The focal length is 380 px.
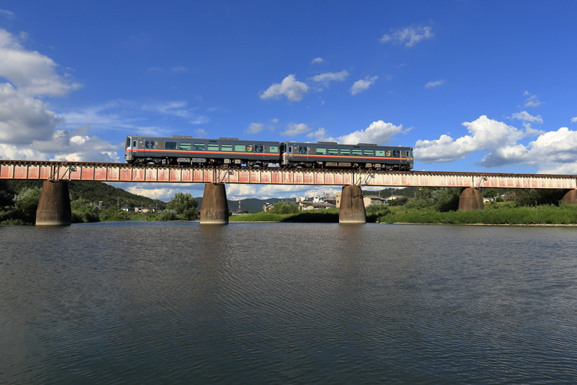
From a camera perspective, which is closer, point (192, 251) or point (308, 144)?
point (192, 251)

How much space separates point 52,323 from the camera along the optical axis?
9190 mm

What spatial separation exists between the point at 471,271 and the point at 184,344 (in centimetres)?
1385

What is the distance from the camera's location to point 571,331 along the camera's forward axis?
374 inches

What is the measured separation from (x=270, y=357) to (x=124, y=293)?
6979mm

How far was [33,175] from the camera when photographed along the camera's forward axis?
54210 millimetres

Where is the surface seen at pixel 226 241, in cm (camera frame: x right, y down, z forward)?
(-522, 405, 3183)

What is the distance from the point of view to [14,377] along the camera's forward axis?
20.9 feet

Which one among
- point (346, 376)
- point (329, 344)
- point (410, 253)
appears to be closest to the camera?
point (346, 376)

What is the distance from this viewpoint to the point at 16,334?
8.43 metres

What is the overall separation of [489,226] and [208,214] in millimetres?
41903

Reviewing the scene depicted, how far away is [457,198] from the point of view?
75251 millimetres

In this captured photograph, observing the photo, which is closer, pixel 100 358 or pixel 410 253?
pixel 100 358

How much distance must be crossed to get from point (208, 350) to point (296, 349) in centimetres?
178

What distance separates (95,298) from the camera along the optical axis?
11.6 meters

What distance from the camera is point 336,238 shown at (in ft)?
117

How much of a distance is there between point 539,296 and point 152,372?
12172mm

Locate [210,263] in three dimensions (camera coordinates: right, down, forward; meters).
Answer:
(-3.89, 3.50, 18.87)

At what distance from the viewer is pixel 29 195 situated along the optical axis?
209ft

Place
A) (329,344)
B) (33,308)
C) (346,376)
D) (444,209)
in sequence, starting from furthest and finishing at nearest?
(444,209) → (33,308) → (329,344) → (346,376)

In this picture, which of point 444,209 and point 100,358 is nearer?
point 100,358

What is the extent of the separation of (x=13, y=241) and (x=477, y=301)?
105ft

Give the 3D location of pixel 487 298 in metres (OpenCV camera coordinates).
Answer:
(6.21, 3.31, 12.53)
